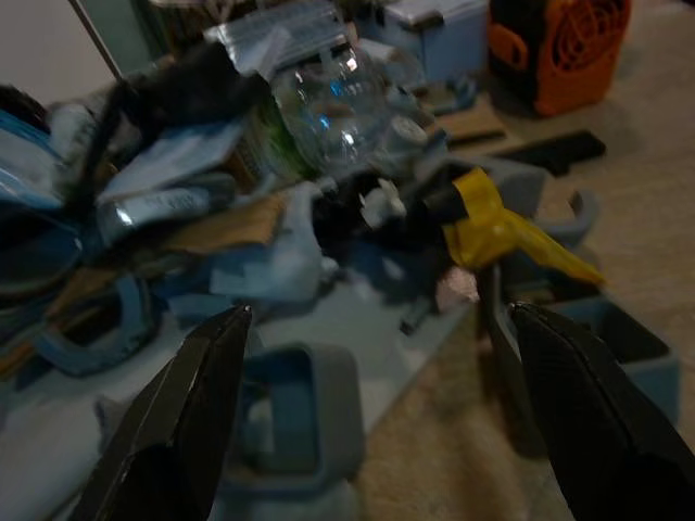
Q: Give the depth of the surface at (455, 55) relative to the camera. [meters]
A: 0.348
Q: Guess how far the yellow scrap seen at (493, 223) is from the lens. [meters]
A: 0.152
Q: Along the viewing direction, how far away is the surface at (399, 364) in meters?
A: 0.169
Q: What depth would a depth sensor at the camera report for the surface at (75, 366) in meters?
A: 0.189
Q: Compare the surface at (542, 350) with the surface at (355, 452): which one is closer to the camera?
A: surface at (542, 350)
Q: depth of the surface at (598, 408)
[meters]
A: 0.071
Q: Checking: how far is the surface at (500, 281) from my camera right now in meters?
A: 0.163
